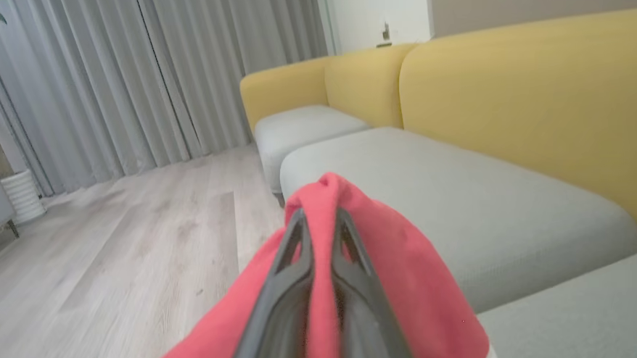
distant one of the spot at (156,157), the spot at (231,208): spot at (156,157)
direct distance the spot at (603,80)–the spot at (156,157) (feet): 12
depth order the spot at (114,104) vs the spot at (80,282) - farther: spot at (114,104)
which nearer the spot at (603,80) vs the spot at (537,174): spot at (603,80)
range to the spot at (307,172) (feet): 4
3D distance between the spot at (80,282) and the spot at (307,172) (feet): 4
